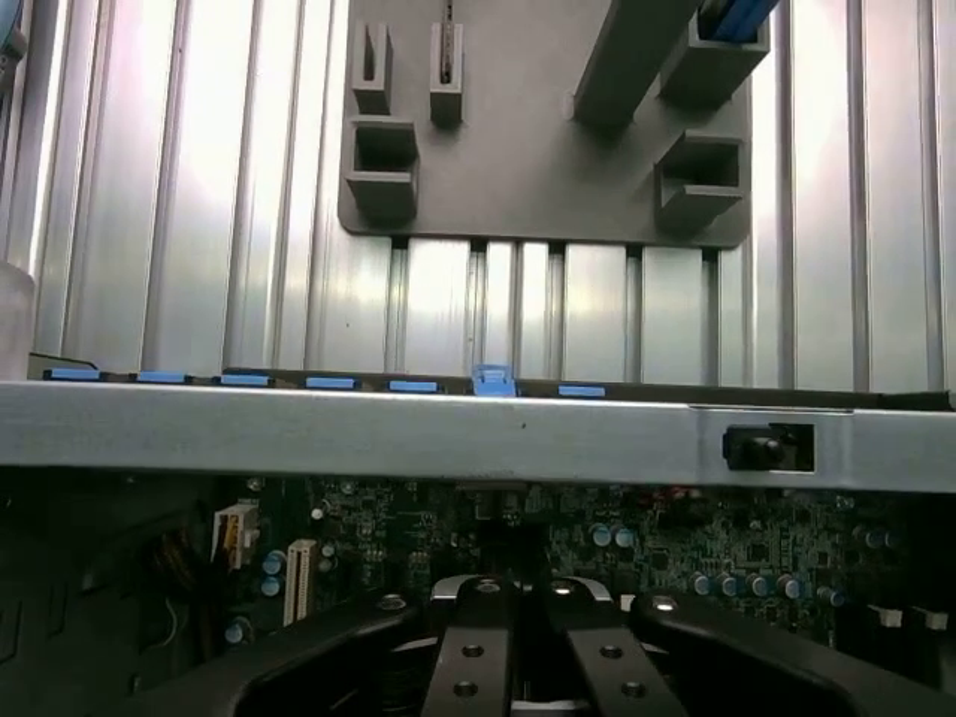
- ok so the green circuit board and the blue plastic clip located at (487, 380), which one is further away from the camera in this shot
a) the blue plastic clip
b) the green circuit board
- b
